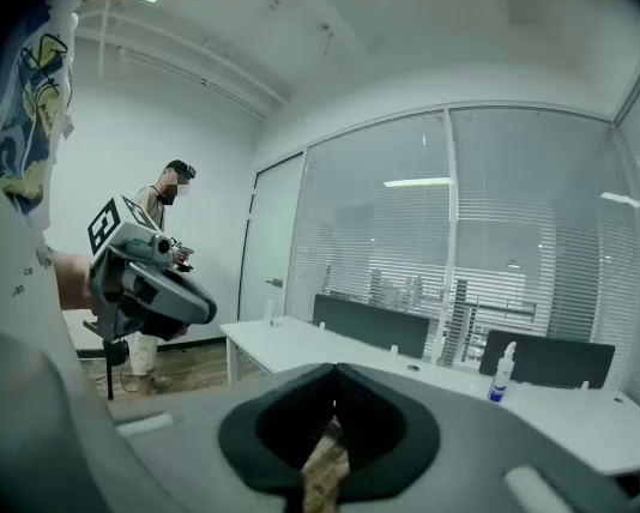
**Question:** Not the pixel distance, the real one: how far is pixel (223, 299) from pixel (351, 115)? Use m.
**Answer:** 2.37

**Question:** How far is pixel (392, 239) from me, looking through this camera? Use m.
**Answer:** 1.03

**Question:** Please give distance of pixel (267, 363) from pixel (302, 302). Use m.
**Answer:** 0.75

